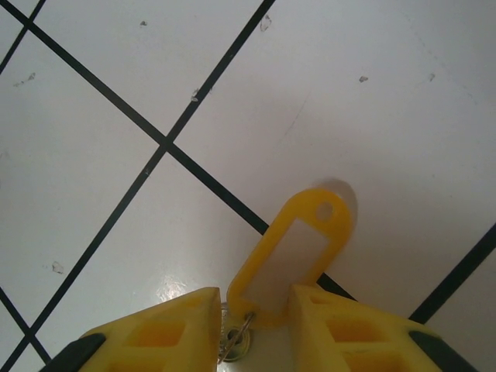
[request] Can you see if the yellow tag near (312, 226) is left of the fingertips?
(A) Yes
(B) No
[reply] (B) No
